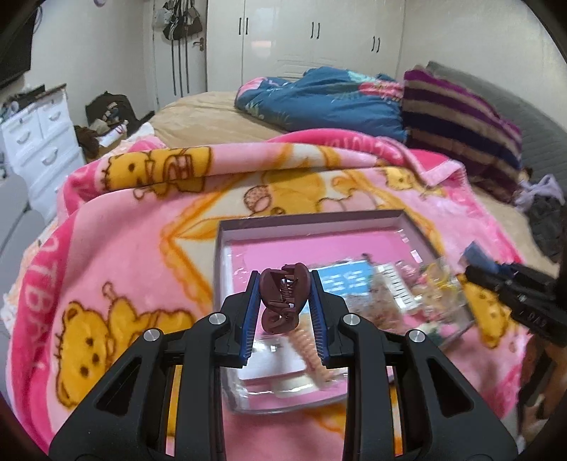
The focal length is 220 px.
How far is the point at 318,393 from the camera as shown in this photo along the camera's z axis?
0.162 m

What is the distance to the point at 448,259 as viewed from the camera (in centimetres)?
30.2

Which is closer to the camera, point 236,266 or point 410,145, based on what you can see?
point 236,266

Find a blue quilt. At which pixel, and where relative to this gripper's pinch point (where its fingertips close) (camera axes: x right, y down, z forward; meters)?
(319, 99), offset (0.108, -0.417, 0.444)

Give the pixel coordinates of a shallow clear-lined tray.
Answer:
[304, 221]

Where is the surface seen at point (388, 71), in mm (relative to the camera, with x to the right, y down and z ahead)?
(1365, -2008, 2053)

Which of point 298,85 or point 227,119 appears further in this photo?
point 227,119

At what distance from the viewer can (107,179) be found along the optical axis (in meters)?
0.280

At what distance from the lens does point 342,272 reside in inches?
10.72

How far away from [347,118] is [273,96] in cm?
27.9

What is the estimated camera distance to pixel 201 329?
0.225 feet

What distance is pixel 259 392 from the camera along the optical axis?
160 mm

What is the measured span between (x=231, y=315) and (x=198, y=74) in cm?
316.3

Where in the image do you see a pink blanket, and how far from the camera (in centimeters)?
(124,248), 25.9 centimeters

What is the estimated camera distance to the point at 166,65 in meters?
2.029

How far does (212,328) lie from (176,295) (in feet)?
0.637

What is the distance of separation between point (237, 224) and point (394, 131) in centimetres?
55.4

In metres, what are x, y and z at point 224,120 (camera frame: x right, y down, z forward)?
(-0.226, -0.406, 0.752)

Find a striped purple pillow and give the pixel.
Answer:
[460, 124]

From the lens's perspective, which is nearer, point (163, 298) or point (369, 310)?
point (369, 310)

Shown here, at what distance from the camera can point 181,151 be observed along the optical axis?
13.31 inches
